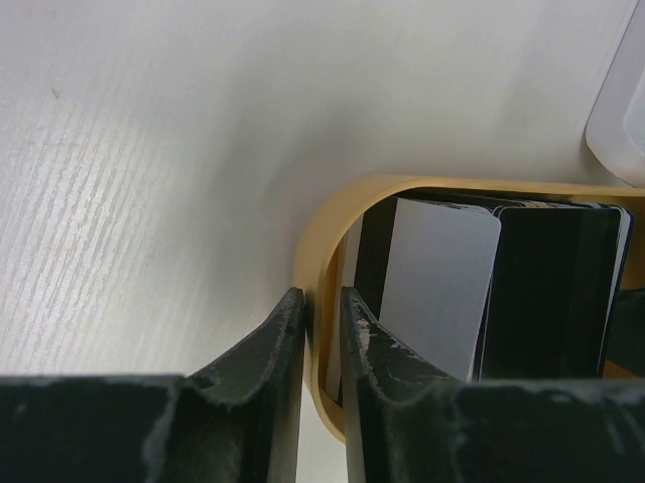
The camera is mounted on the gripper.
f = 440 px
Input: Estimate depth: point x=190, y=223. (in cm) Format: JSON
Output: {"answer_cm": 16}
Input: For this photo, is point x=97, y=302 or point x=376, y=341 closer to the camera? Format: JSON
Output: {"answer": "point x=376, y=341"}
Input: ok so point x=398, y=26 and point x=72, y=37, which one is further away from the camera in this shot
Format: JSON
Output: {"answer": "point x=398, y=26"}
Input: Along the viewing direction, how far away is point x=603, y=354, in cm? Format: JSON
Output: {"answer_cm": 19}
